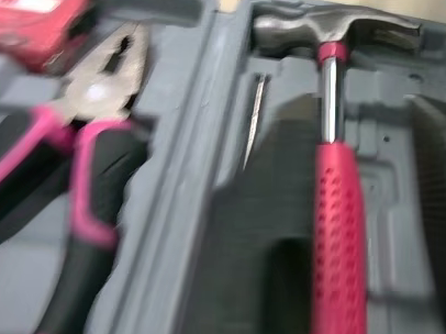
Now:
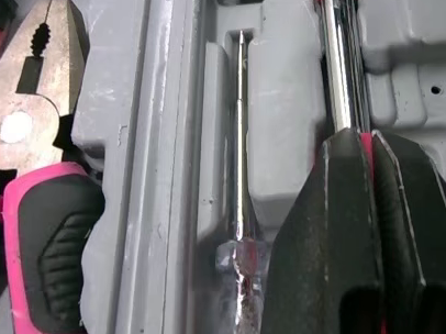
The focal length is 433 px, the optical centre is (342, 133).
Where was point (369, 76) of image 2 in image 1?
[346, 119]
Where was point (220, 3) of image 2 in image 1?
[251, 55]
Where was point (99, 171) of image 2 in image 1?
[144, 137]
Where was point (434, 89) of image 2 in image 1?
[385, 138]
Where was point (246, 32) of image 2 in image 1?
[267, 75]
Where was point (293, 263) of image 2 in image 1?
on the gripper
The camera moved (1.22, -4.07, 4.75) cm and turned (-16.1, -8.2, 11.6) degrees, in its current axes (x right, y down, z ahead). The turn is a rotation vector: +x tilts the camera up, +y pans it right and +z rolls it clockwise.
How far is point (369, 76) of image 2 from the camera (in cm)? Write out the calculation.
Same point in image 1: (346, 119)
Lens distortion: small
Corrected for the turn = (346, 119) rotated by (16.1, 8.2, -11.6) degrees = (394, -15)
Shift in y = -15 - 76 = -91 px
Pixels from centre = -15 - 133 = -148 px
Depth = (focal length * move down - pixels from centre * move ahead) / shift = (433 * (-4.07) - (-148) * 4.75) / (-91) = (-1762.31 - (-703)) / (-91) = -1059.31 / (-91) = 11.6 cm
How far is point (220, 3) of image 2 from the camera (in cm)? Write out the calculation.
Same point in image 1: (251, 55)
Lens distortion: small
Corrected for the turn = (251, 55) rotated by (16.1, 8.2, -11.6) degrees = (281, -61)
Shift in y = -61 - 3 = -64 px
Pixels from centre = -61 - 133 = -194 px
Depth = (focal length * move down - pixels from centre * move ahead) / shift = (433 * (-4.07) - (-194) * 4.75) / (-64) = (-1762.31 - (-921.5)) / (-64) = -840.81 / (-64) = 13.1 cm
